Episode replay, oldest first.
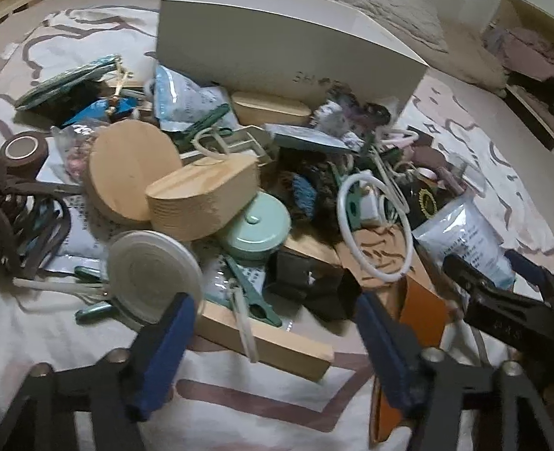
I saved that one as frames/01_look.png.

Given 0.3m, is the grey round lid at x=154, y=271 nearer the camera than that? Yes
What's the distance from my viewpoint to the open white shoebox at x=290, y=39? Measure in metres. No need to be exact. 0.24
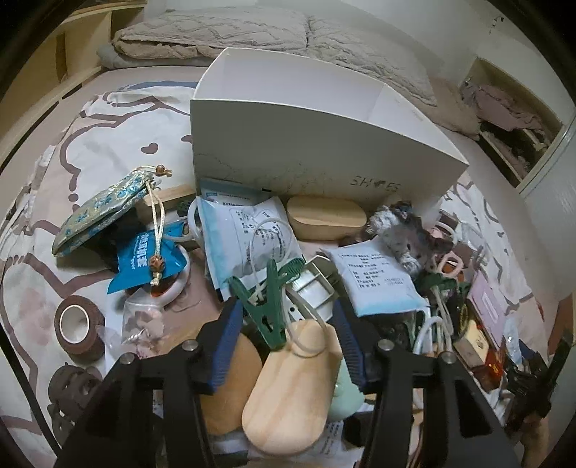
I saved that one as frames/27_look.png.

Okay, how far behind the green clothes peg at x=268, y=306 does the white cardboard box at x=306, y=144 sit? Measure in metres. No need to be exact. 0.03
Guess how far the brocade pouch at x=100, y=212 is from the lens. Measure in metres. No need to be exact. 0.12
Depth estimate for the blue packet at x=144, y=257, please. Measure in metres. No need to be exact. 0.13
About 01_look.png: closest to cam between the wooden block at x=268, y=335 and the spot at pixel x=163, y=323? spot at pixel x=163, y=323
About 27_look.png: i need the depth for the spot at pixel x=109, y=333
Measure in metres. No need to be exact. 0.11
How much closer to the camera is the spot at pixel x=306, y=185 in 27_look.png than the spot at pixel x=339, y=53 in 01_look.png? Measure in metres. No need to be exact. 0.05
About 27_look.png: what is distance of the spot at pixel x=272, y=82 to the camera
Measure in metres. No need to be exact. 0.31
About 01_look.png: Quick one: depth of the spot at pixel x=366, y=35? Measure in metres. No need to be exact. 0.42
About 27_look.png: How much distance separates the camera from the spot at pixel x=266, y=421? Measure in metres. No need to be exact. 0.09
